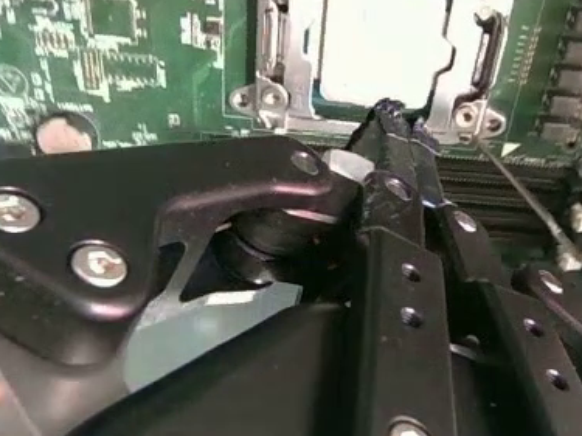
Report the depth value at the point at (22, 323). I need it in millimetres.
Seen from the camera, the point at (22, 323) lies at a depth of 70 mm.
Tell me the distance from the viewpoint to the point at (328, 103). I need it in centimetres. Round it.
The distance from the camera to the point at (328, 103) is 22 cm.
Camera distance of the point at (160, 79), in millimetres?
The point at (160, 79) sits 225 mm from the camera.
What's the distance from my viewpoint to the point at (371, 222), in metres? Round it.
The range from the camera to the point at (371, 222) is 0.10 m.
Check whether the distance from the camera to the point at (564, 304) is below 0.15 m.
yes
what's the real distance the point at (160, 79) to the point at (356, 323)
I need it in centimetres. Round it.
From the point at (160, 79) to the point at (356, 323) it is 17 cm.
